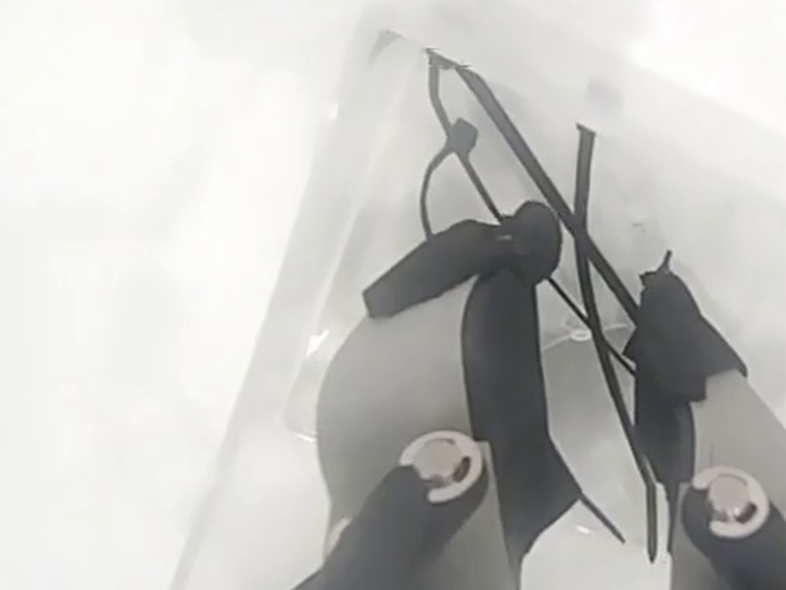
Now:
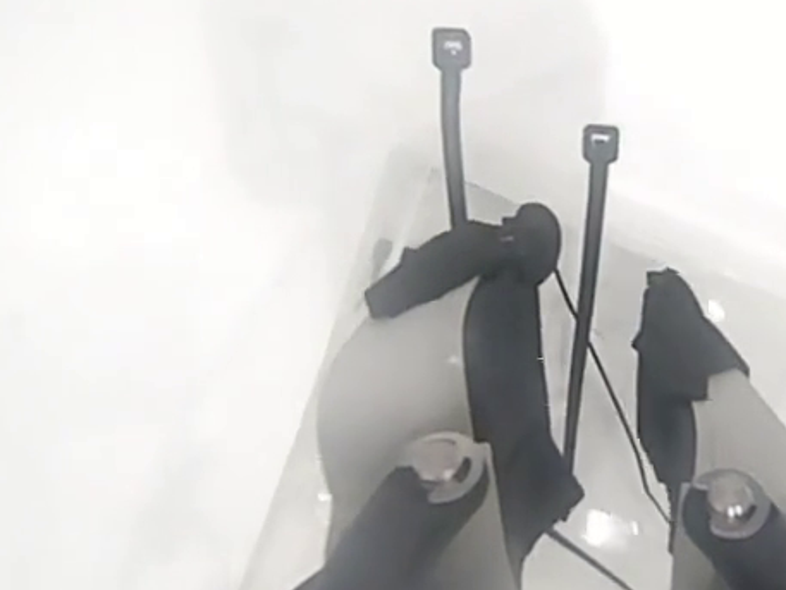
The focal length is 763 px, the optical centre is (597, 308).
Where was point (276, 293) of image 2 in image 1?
[226, 171]
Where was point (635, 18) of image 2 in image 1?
out of view
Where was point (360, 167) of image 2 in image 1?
[335, 16]
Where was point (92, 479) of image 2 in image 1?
[12, 371]
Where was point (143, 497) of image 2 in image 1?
[75, 396]
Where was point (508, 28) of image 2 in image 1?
out of view
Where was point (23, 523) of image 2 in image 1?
out of view
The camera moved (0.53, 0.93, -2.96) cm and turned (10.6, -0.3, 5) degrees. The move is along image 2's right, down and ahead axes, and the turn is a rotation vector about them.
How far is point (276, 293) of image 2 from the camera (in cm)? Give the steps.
Same point in image 1: (226, 171)
Lens distortion: small
Without the rotation = (226, 171) rotated by (-10.6, 0.3, -5) degrees = (231, 346)
Parallax in y = 346 - 293 = 53 px
Pixels from centre = 346 - 308 = 38 px
Depth = (focal length * move down - pixels from centre * move ahead) / parallax = (763 * 0.93 - 38 * (-2.96)) / 53 = (709.59 - (-112.48)) / 53 = 822.07 / 53 = 15.5 cm
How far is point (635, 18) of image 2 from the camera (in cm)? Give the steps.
Same point in image 1: out of view, so can't triangulate
Estimated depth ~ 14.3 cm
